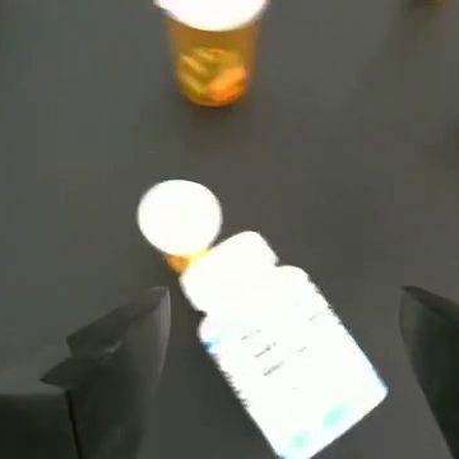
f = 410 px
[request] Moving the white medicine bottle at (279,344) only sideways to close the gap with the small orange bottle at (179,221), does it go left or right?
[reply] left
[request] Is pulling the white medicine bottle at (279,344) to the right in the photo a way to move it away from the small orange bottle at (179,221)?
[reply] yes
